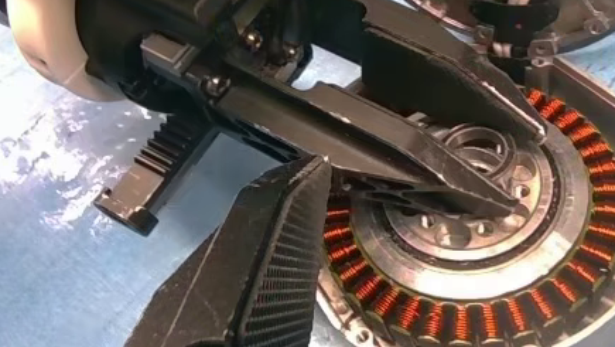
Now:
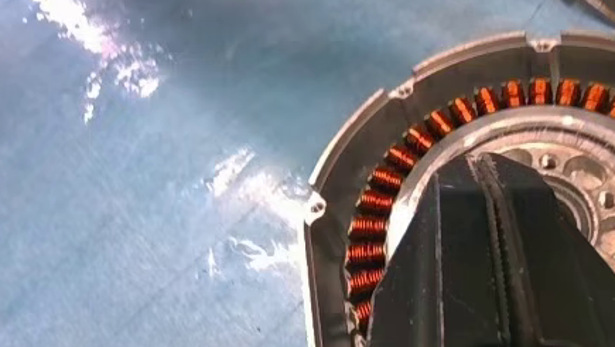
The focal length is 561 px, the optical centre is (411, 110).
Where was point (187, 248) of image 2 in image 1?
[137, 272]
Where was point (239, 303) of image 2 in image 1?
hidden
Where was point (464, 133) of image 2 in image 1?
hidden
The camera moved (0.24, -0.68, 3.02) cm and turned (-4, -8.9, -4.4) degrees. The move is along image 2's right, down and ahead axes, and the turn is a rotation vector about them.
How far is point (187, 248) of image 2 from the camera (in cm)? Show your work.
Match in image 1: (137, 272)
Lens distortion: small
With the camera's turn undone = (137, 272) rotated by (4, 8.9, 4.4) degrees = (232, 205)
Disparity in x = 232 - 187 = 45 px
Pixels from centre = 232 - 411 = -179 px
Depth = (focal length * move right - pixels from centre * move ahead) / disparity = (561 * 0.24 - (-179) * 3.02) / 45 = (134.64 - (-540.58)) / 45 = 675.22 / 45 = 15.0 cm
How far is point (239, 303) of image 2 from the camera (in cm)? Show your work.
Match in image 1: hidden, so can't triangulate
Depth ≈ 14.3 cm
